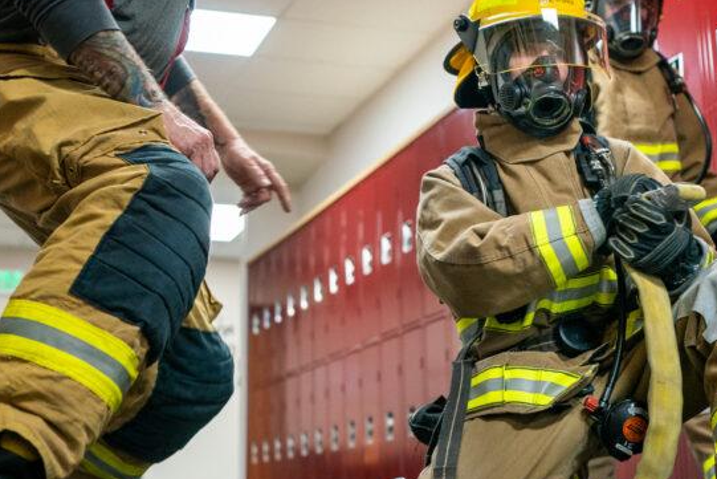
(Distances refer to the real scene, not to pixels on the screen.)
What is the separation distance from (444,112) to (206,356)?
3877 millimetres

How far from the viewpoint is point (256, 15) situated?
6802 millimetres

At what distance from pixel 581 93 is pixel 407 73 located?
17.4 feet

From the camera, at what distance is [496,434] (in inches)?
83.8

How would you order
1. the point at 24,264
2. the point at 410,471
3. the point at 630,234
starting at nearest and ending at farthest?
the point at 630,234 → the point at 410,471 → the point at 24,264

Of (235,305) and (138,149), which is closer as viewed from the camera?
(138,149)

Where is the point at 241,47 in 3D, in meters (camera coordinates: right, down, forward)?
(-0.72, -1.19, 7.26)

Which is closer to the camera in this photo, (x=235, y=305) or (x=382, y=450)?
(x=382, y=450)

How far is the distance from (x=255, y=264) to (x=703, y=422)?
6.38m

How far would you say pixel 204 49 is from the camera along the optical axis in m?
7.32

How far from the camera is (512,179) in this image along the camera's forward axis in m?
2.29

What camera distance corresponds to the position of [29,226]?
176 cm

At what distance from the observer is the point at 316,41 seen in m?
7.21

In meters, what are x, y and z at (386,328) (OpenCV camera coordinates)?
(0.14, 0.46, 6.16)

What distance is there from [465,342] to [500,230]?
1.16 ft

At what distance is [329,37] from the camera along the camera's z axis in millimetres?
7151

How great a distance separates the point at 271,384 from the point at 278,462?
58 centimetres

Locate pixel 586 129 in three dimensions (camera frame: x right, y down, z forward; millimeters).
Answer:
(470, -227, 2431)

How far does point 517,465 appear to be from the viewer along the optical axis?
207cm

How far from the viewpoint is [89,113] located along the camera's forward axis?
1570 mm

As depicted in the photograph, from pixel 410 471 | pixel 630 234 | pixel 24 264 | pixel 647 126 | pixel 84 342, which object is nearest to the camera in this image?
pixel 84 342

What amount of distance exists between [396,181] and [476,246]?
4182 millimetres
